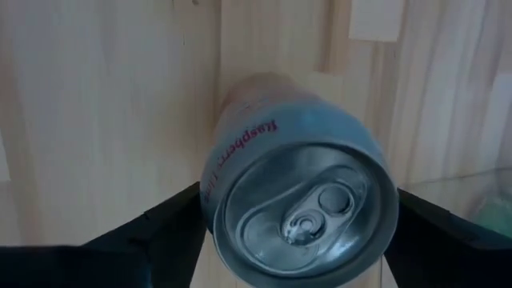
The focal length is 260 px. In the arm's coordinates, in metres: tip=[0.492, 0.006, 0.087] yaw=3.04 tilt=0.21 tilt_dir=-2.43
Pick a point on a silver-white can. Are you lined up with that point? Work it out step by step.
Silver-white can: at (300, 210)
Going straight down, the gripper lands at: (284, 190)
Offset right in the image ~ -0.003 m
Offset up in the image ~ 0.006 m (measured in the arm's xy plane; from this camera angle, the point appears below the landing spot)
Image right, in the arm's axes = (cos(yaw), sin(yaw)) = (cos(3.04), sin(3.04)) = (-0.995, 0.101)
Image up, in the arm's axes = (-sin(yaw), cos(yaw)) = (-0.101, -0.995)
Move = offset right * image right + offset up * image up = -0.003 * (-0.995, 0.101) + 0.006 * (-0.101, -0.995) = (0.002, -0.006) m
New position = tip + move = (0.492, 0.006) + (0.002, -0.006) = (0.494, 0.000) m
Length of the move = sqrt(0.002**2 + (-0.006)**2) = 0.006 m
Lined up (within 0.02 m)? 0.006 < 0.02, so yes
